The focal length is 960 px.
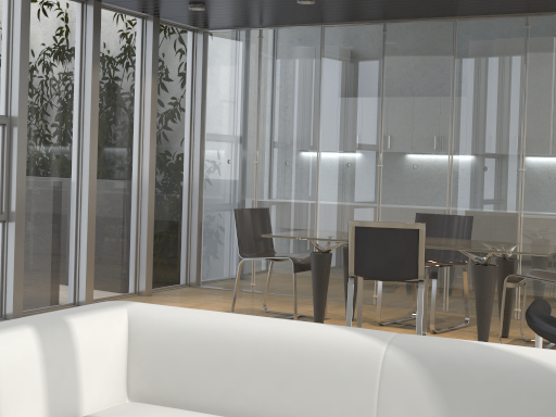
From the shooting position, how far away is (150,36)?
9.20 m

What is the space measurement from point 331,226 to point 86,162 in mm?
2484

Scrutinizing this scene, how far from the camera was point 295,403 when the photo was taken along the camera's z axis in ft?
11.1

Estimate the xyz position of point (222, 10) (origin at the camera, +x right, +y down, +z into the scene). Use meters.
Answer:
(-0.51, -1.81, 8.71)

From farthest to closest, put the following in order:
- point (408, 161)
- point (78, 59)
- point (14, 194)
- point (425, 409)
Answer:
point (408, 161)
point (78, 59)
point (14, 194)
point (425, 409)

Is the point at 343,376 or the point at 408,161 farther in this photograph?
the point at 408,161

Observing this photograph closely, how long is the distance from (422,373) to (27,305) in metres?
5.43

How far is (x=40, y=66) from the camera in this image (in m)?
7.97

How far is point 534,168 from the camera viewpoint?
8472mm

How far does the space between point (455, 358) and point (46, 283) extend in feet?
18.4

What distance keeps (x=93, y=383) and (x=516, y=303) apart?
18.9ft

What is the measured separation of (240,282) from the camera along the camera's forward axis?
9.86 metres

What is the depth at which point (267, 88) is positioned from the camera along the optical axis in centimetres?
966

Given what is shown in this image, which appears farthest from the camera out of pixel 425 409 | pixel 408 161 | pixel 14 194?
pixel 408 161

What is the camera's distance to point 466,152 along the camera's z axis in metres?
8.78

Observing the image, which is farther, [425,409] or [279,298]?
[279,298]

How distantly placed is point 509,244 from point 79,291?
12.2ft

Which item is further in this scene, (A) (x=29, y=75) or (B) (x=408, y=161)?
(B) (x=408, y=161)

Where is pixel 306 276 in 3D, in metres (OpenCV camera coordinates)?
(0.28, 0.67, 9.56)

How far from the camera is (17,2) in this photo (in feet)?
24.9

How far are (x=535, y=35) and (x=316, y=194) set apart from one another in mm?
2562

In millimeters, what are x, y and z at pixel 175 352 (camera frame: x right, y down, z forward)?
(-385, 539, 3622)

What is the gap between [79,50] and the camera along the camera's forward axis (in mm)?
8412
